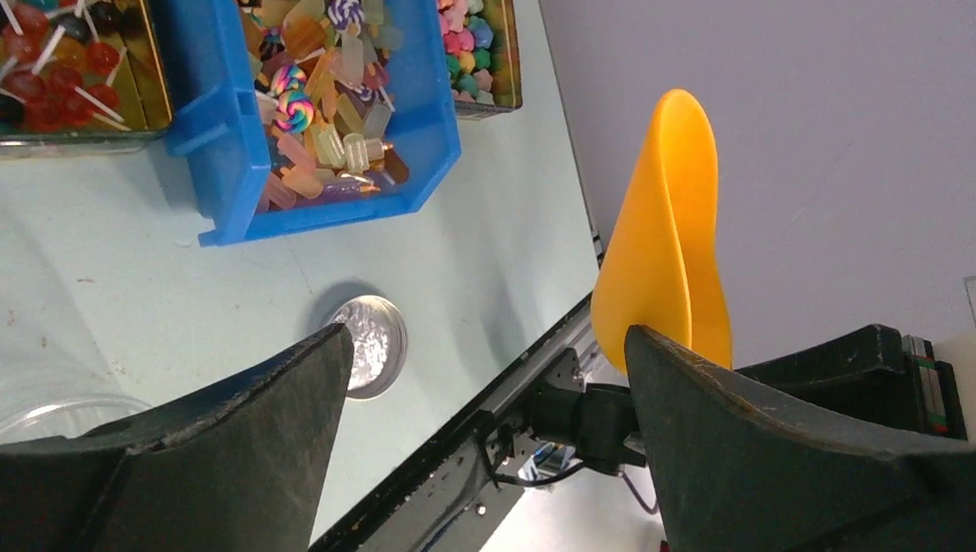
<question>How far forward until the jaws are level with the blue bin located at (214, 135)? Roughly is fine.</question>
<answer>~5 in.</answer>
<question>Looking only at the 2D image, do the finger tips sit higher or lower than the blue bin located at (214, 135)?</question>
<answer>Lower.</answer>
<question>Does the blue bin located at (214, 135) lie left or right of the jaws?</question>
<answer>Left.</answer>
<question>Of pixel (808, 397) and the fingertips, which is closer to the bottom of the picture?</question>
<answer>Pixel (808, 397).</answer>
